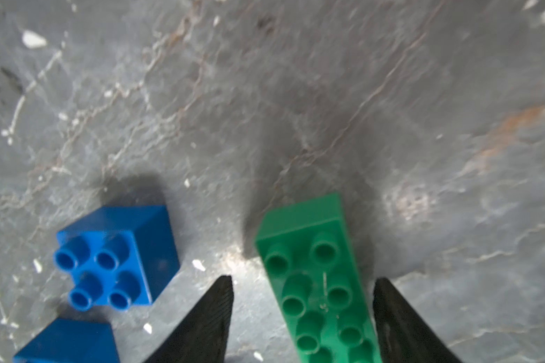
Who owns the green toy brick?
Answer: The photo doesn't show who owns it, so I can't tell.
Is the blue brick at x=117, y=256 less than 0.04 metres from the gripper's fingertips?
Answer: no
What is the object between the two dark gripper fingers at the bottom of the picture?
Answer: It's a green toy building brick with round studs.
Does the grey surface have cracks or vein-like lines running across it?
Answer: Yes, thin irregular lines run across the grey surface.
